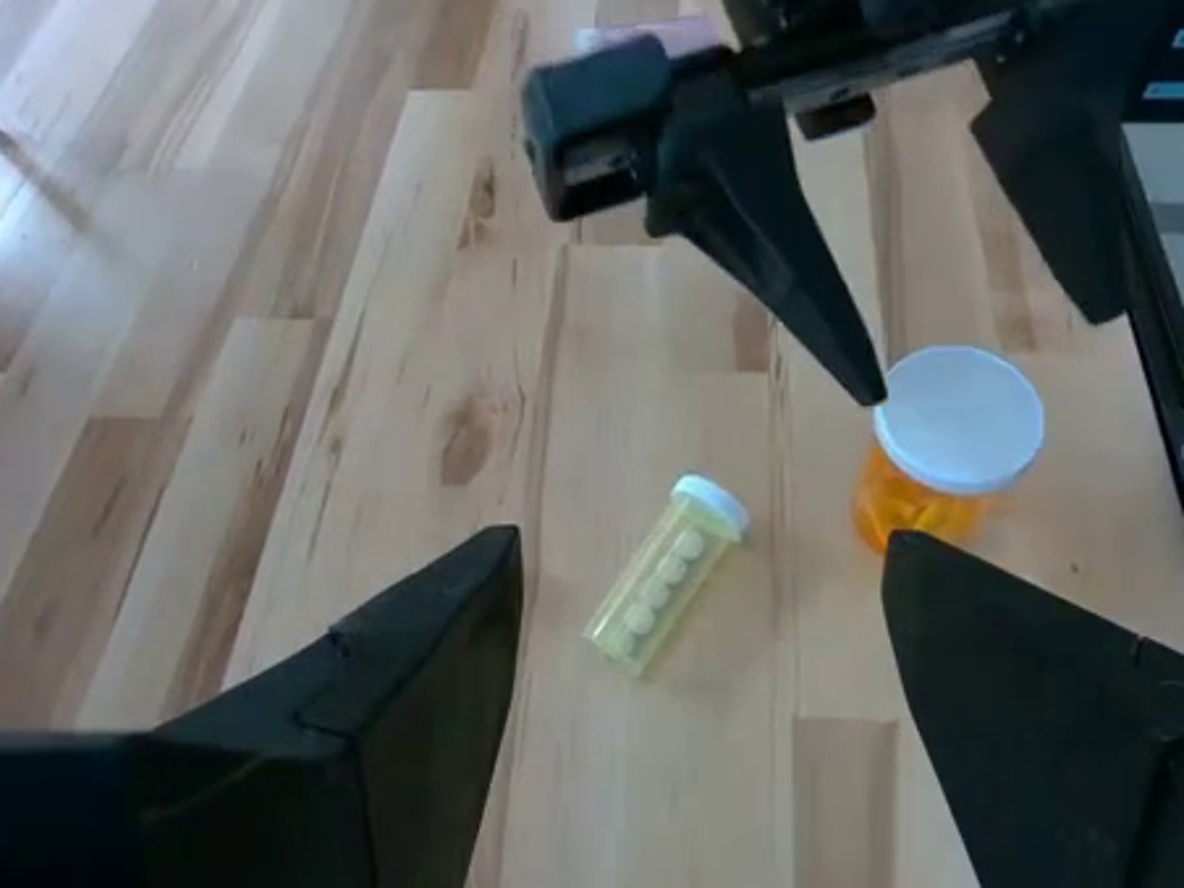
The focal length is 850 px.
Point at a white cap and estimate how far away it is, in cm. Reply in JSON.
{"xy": [960, 417], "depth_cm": 23.3}
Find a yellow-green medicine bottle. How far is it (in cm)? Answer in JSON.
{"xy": [698, 533], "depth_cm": 29.0}
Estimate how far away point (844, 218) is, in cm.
36.1
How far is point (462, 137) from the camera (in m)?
0.400
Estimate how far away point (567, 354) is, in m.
0.331
